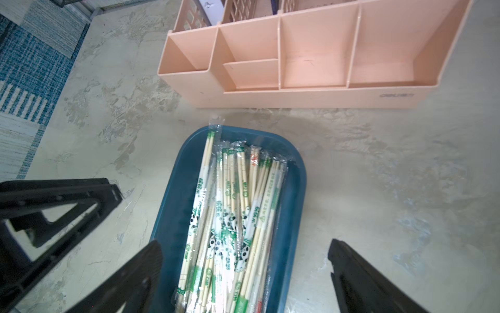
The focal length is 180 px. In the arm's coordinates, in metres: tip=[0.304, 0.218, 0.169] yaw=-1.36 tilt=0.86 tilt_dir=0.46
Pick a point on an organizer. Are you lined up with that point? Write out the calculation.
Organizer: at (362, 53)
Going straight down, the gripper lands at: (279, 238)
Gap right in the image ≈ 0.124 m
Gap up in the image ≈ 0.213 m
Image right, in the arm's axes = (cos(yaw), sin(yaw)) = (cos(-1.36), sin(-1.36)) = (0.209, -0.978)
Image up, in the arm's axes = (-sin(yaw), cos(yaw)) = (0.978, 0.209)
Move = gap right · image right + gap up · image up = 0.124 · (0.209, -0.978) + 0.213 · (0.978, 0.209) = (0.234, -0.077) m
New position = tip + move = (0.304, 0.218) + (0.234, -0.077) = (0.538, 0.141) m
Length of the move = √(0.234² + (-0.077)²) = 0.246 m
Lined up (within 0.02 m)? 0.246 ≥ 0.02, so no
